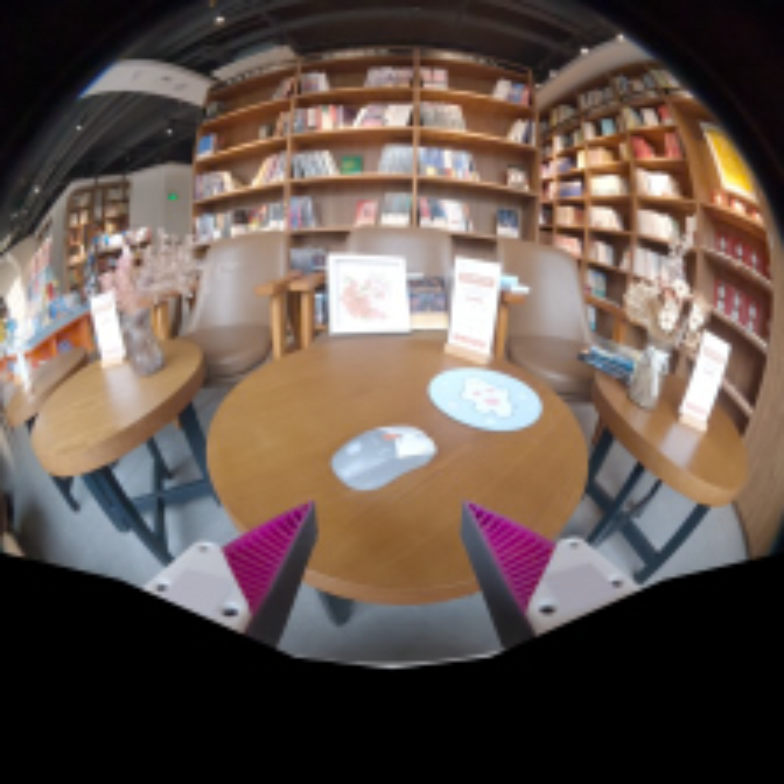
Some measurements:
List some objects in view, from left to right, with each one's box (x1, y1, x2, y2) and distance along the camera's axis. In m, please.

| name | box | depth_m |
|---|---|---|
| glass vase | [122, 308, 164, 374] | 0.512 |
| brown leather chair | [182, 231, 290, 385] | 1.175 |
| brown leather chair | [290, 224, 455, 346] | 1.150 |
| white framed picture | [326, 256, 410, 336] | 1.040 |
| grey computer mouse | [332, 427, 438, 490] | 0.329 |
| book | [340, 154, 364, 175] | 1.733 |
| book | [354, 200, 378, 228] | 1.942 |
| book | [410, 273, 448, 329] | 1.109 |
| light blue mouse pad | [427, 368, 542, 430] | 0.502 |
| white sign stand | [444, 256, 500, 364] | 0.582 |
| brown leather chair | [497, 238, 595, 402] | 1.186 |
| book | [497, 206, 522, 238] | 1.842 |

